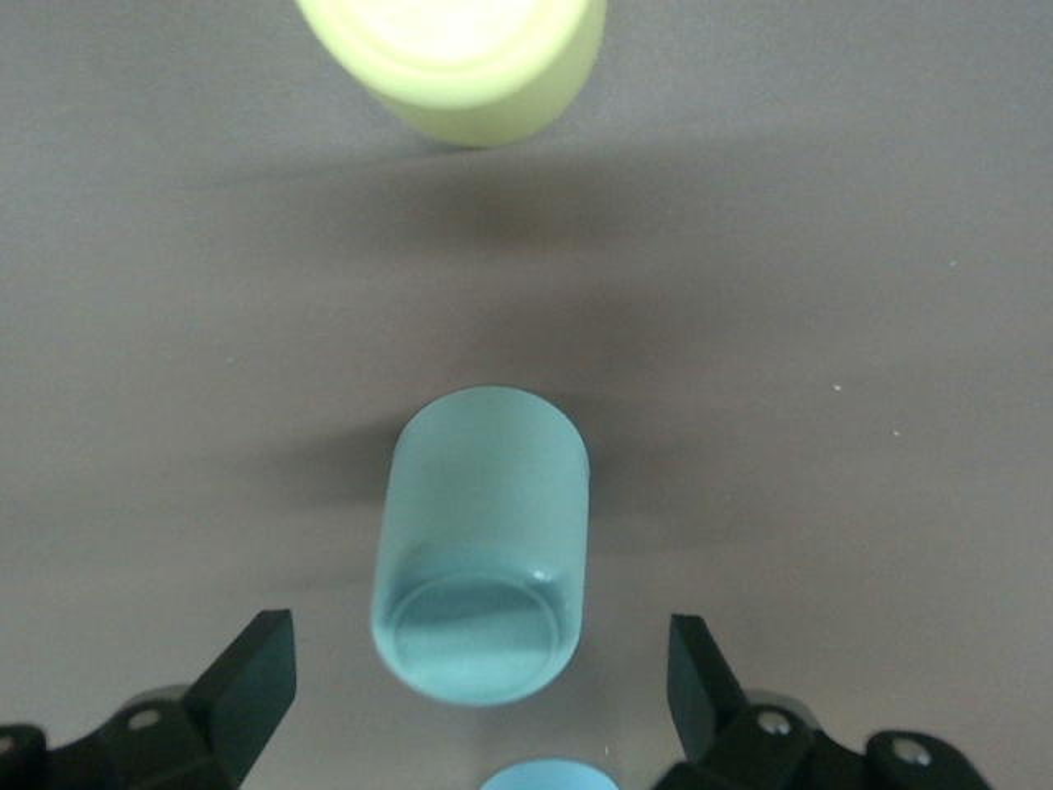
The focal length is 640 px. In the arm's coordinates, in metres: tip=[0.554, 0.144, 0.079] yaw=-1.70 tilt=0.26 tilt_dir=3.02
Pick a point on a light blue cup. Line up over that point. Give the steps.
Light blue cup: at (481, 558)
Spot straight below the gripper: (488, 629)
Gap right in the image ≈ -0.002 m
Gap up in the image ≈ 0.022 m
Image right, in the arm's axes = (cos(yaw), sin(yaw)) = (cos(-1.70), sin(-1.70)) = (-0.129, -0.992)
Image up, in the arm's axes = (-sin(yaw), cos(yaw)) = (0.992, -0.129)
Move = gap right × image right + gap up × image up = -0.002 × (-0.129, -0.992) + 0.022 × (0.992, -0.129) = (0.022, -0.001) m
Target = tip + move = (0.554, 0.144) + (0.022, -0.001) = (0.576, 0.143) m
Length of the move = √(0.022² + (-0.001)²) = 0.022 m
Lined up before the move (within 0.02 m)? 0.022 ≥ 0.02, so no
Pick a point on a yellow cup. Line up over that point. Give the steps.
Yellow cup: at (477, 73)
Spot straight below the gripper: (488, 629)
Gap right in the image ≈ 0.001 m
Gap up in the image ≈ 0.128 m
Image right, in the arm's axes = (cos(yaw), sin(yaw)) = (cos(-1.70), sin(-1.70)) = (-0.129, -0.992)
Image up, in the arm's axes = (-sin(yaw), cos(yaw)) = (0.992, -0.129)
Move = gap right × image right + gap up × image up = 0.001 × (-0.129, -0.992) + 0.128 × (0.992, -0.129) = (0.127, -0.018) m
Target = tip + move = (0.554, 0.144) + (0.127, -0.018) = (0.681, 0.126) m
Length of the move = √(0.127² + (-0.018)²) = 0.128 m
Lined up before the move (within 0.02 m)? 0.128 ≥ 0.02, so no
